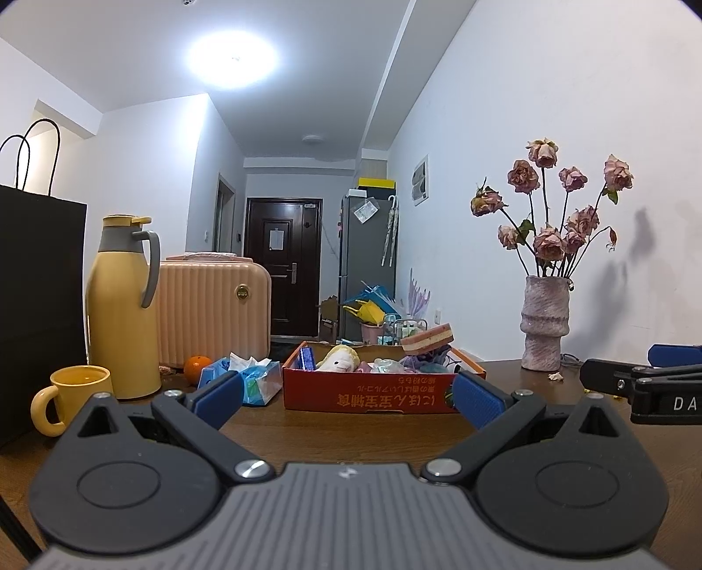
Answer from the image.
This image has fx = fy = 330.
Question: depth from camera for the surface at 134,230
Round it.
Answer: about 0.46 m

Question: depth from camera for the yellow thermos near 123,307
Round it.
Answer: about 0.44 m

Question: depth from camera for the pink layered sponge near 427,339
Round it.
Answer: about 0.53 m

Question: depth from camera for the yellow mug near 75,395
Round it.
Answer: about 0.28 m

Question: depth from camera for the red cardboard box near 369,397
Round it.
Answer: about 0.49 m

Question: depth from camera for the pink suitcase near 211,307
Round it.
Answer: about 0.63 m

